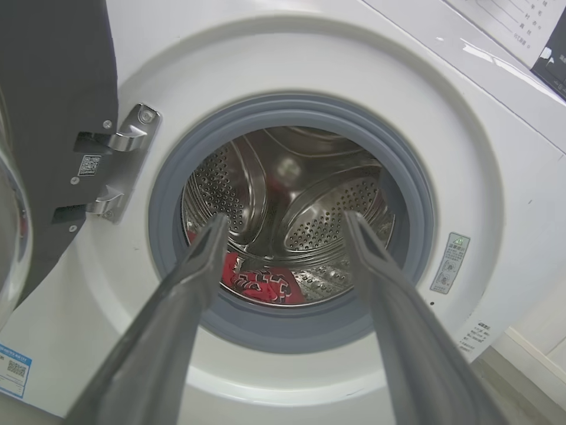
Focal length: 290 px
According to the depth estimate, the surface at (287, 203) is 29.9 in from the camera.
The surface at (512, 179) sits 11.9 in from the camera.
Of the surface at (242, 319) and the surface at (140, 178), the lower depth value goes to the surface at (140, 178).
